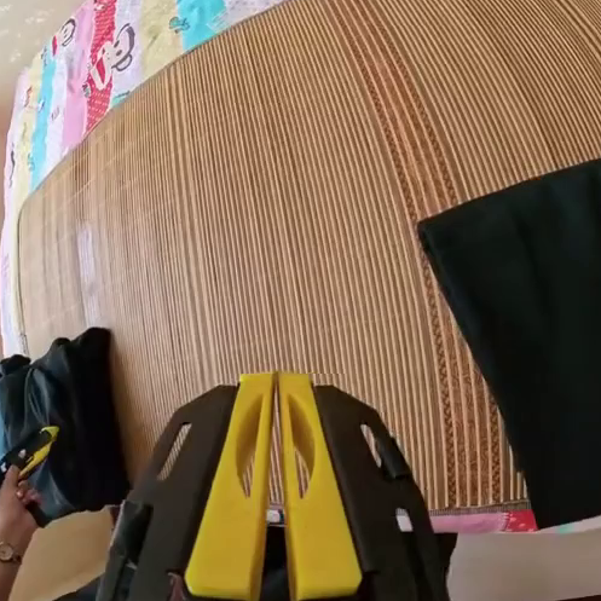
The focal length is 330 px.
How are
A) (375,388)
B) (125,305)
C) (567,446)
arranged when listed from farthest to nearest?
(125,305) → (375,388) → (567,446)

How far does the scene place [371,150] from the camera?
0.414m

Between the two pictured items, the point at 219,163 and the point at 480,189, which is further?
the point at 219,163

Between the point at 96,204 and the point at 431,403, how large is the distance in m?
0.789

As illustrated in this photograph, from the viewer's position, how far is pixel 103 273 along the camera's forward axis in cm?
66.4

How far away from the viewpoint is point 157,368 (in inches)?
22.44

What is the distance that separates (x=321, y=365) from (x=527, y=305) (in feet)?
0.828

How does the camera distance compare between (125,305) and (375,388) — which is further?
(125,305)

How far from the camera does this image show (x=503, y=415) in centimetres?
29.5

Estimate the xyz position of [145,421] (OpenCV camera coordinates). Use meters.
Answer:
(-0.307, 0.228, 0.582)

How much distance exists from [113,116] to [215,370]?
2.238 ft

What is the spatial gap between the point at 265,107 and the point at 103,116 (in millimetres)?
518

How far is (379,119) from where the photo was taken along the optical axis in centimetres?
41.3

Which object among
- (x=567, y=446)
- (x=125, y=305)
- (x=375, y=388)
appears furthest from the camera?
(x=125, y=305)

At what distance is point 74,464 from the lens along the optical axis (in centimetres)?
55.9

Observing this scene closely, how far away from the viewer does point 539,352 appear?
0.931ft

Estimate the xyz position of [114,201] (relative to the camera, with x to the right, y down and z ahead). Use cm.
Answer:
(-39.4, -23.5, 65.9)

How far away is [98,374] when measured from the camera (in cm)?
63.0

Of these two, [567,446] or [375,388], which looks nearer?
[567,446]

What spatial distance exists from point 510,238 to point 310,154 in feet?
0.924

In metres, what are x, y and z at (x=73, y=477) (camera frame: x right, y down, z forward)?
(-0.502, 0.361, 0.550)

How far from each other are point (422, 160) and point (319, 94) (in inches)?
7.37

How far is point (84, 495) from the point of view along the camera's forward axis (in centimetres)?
54.7
